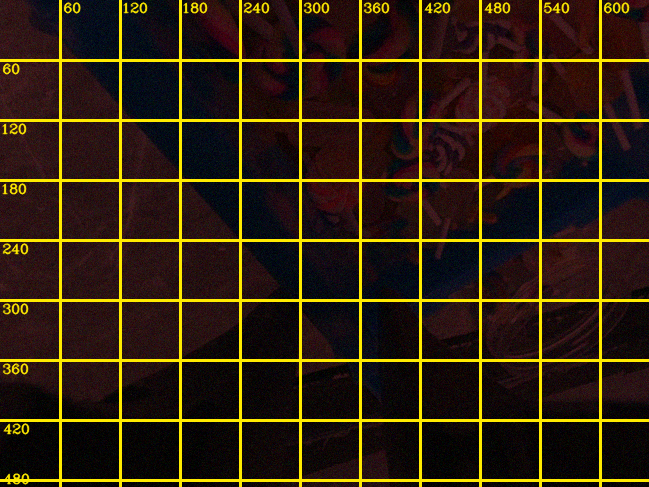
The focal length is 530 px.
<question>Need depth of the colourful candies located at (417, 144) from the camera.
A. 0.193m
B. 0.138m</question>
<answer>A</answer>
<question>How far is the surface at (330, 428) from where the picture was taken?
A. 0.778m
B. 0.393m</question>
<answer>B</answer>
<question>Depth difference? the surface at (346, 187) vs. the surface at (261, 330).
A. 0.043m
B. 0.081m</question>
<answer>B</answer>
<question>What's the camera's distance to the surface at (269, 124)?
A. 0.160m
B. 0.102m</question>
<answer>A</answer>
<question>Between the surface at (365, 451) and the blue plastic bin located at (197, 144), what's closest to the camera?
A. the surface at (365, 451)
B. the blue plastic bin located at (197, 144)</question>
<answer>B</answer>
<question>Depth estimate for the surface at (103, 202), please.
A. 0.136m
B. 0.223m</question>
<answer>B</answer>
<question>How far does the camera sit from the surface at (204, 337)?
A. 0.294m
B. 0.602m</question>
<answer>A</answer>
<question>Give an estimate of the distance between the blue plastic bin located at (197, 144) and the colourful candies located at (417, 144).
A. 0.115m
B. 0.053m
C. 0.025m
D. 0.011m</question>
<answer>A</answer>
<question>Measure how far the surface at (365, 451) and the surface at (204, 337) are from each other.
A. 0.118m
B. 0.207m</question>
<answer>B</answer>
